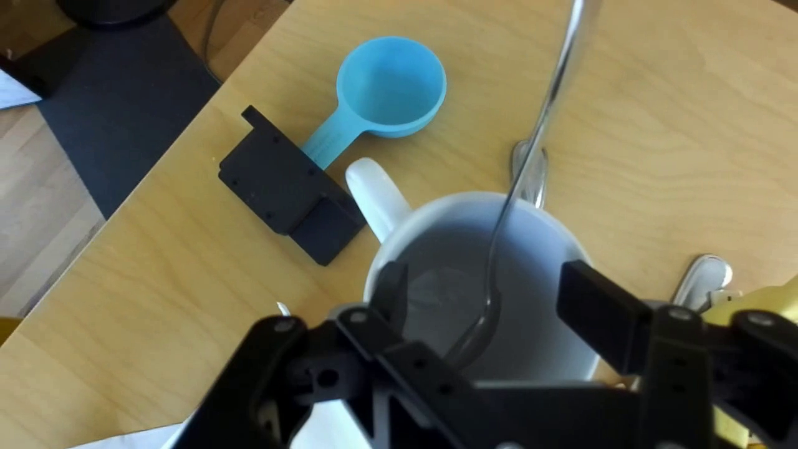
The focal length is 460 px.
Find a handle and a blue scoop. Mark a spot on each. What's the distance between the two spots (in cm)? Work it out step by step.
Handle: pixel (341, 126), depth: about 29.1 cm
Blue scoop: pixel (391, 75), depth: about 32.6 cm
Offset across the image: about 5.4 cm
Depth offset = 32.6 - 29.1 = 3.5 cm
Straight-line distance = sqrt(offset across the image^2 + depth offset^2) = sqrt(5.4^2 + 3.5^2) = 6.4 cm
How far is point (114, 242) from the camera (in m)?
0.304
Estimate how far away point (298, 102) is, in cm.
33.2
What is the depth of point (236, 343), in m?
0.288
